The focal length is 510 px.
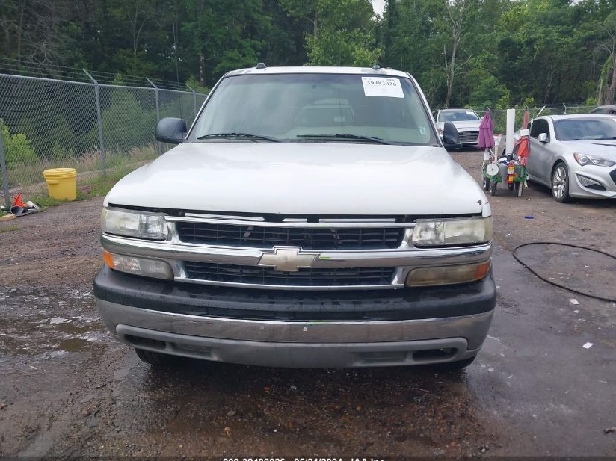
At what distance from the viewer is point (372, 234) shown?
246cm

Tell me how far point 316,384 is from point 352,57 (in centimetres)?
3322

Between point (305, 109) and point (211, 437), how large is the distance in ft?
8.05

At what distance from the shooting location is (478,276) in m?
2.59

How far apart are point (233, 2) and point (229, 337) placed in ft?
137

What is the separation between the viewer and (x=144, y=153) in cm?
1532

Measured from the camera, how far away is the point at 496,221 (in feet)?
25.4

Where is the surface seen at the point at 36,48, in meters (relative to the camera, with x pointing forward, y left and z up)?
(26.82, 14.23, 9.55)

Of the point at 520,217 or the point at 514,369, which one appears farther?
the point at 520,217

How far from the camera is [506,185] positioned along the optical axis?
1094 cm

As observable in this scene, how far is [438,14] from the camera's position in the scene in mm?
45014

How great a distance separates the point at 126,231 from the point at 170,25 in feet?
136

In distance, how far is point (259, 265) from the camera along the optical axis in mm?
2429

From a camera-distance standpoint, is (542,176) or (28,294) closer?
(28,294)

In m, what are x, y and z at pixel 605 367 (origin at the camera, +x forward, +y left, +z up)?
(3.32, -1.93, -0.90)

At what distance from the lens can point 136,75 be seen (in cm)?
3597

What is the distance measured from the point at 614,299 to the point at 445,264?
287cm

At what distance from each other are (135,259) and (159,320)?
36 centimetres

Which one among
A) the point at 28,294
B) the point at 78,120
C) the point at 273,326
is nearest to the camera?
the point at 273,326

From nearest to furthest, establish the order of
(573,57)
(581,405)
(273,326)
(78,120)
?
(273,326)
(581,405)
(78,120)
(573,57)

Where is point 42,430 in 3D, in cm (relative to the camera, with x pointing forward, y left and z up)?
(265, 138, -104)

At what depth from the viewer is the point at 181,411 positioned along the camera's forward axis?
9.23 ft

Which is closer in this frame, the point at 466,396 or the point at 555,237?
the point at 466,396
